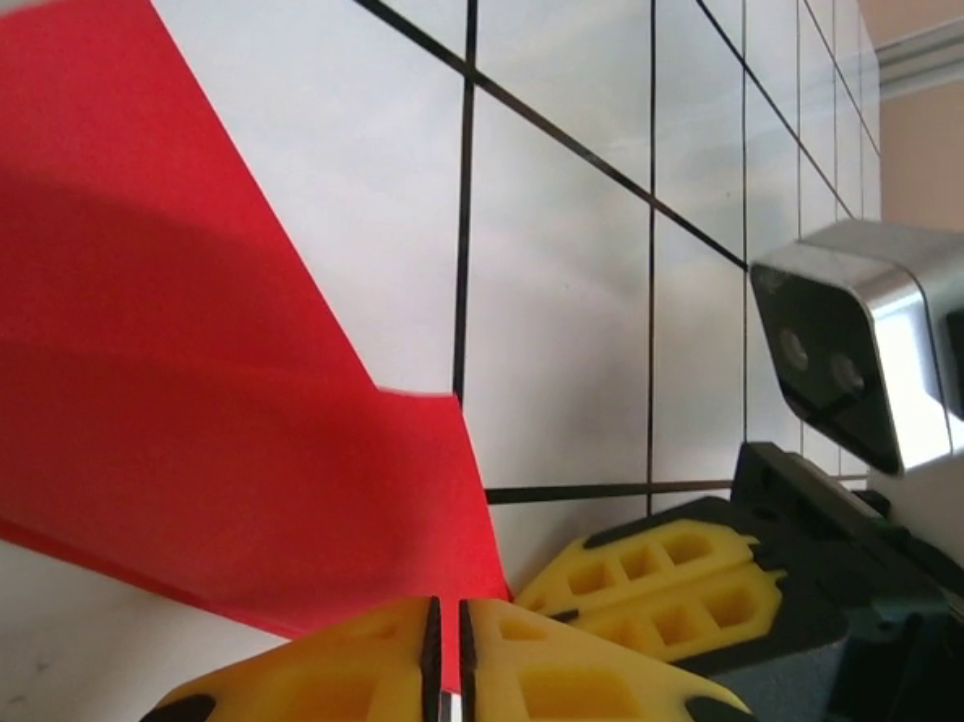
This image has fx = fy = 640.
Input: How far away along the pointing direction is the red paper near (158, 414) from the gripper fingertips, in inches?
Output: It's 0.5 in.
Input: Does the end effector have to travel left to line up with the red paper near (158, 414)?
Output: Yes.
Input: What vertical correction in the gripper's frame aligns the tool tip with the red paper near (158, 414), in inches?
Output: Move the gripper 1.1 in up.
